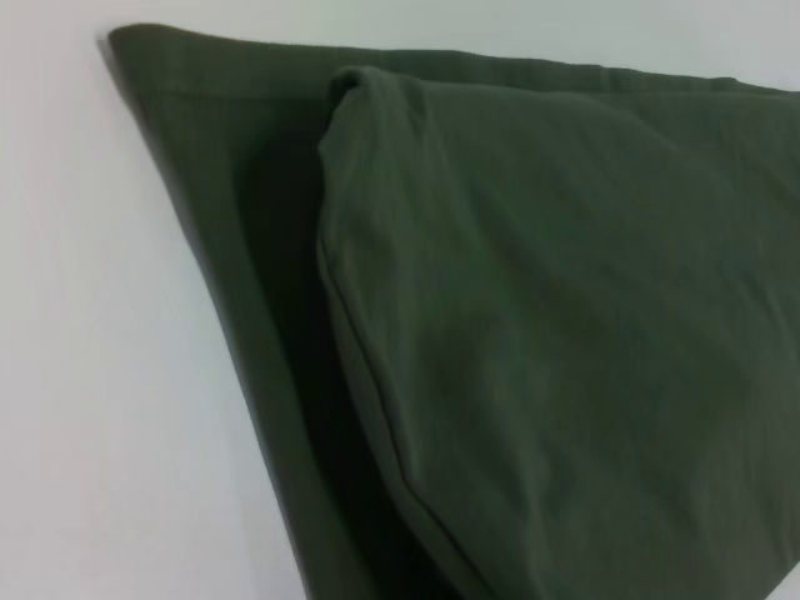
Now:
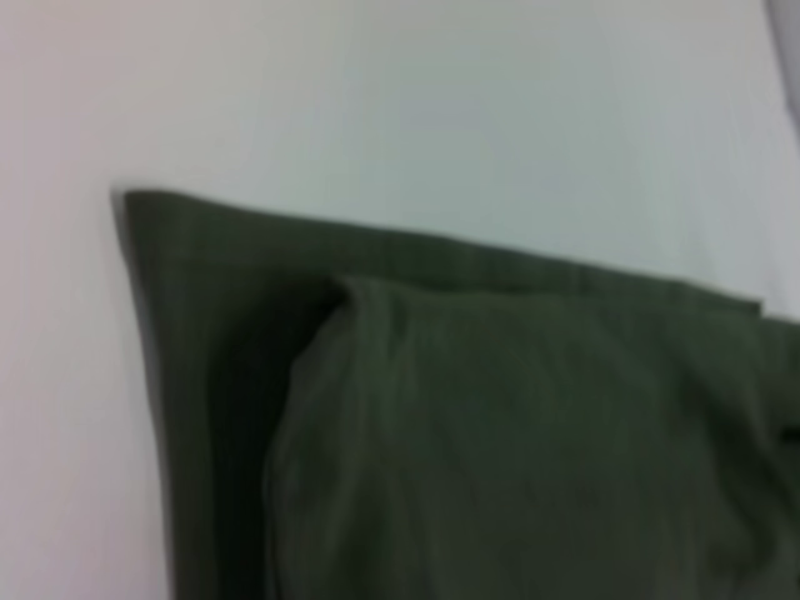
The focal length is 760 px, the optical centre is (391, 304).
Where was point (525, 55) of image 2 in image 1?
[600, 60]
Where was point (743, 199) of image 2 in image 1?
out of view
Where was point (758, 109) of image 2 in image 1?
out of view
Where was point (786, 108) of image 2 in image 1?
out of view
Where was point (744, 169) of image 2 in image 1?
out of view
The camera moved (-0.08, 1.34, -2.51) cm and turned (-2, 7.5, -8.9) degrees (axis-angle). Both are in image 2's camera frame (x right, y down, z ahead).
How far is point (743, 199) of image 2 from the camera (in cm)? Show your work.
Same point in image 1: out of view, so can't triangulate
Depth ≈ 64.2 cm
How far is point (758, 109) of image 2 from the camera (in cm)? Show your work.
Same point in image 1: out of view, so can't triangulate
Depth ≈ 75.5 cm
